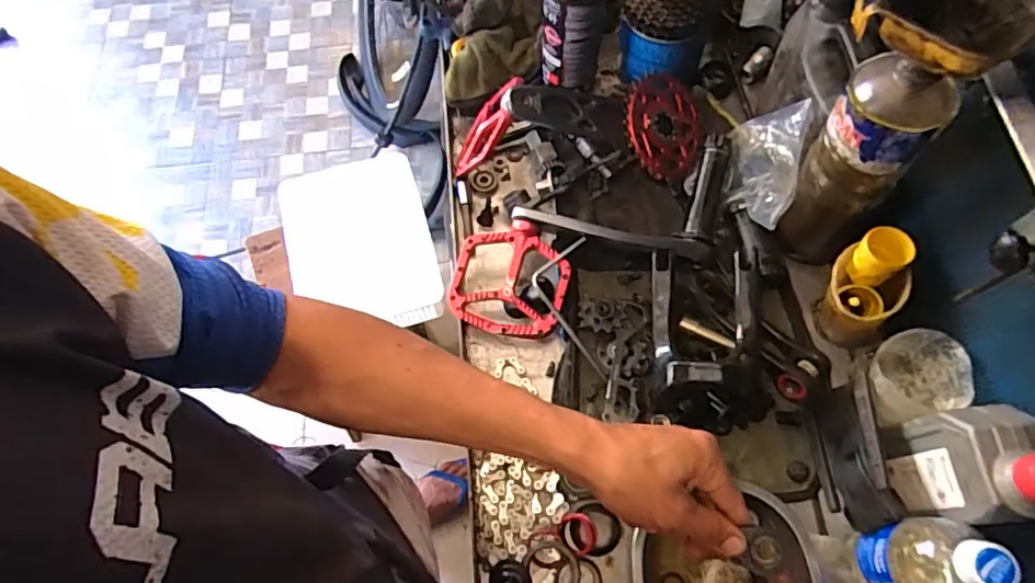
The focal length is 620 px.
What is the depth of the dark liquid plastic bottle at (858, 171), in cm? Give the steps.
Edges: (943, 75), (791, 255)
Actual size ≈ 20.6 cm
Size in pixels = √((943 − 791)² + (255 − 75)²) = 236 px
Depth = focal length × actual size ÷ size in pixels = 620 × 20.6 ÷ 236 = 54.1 cm
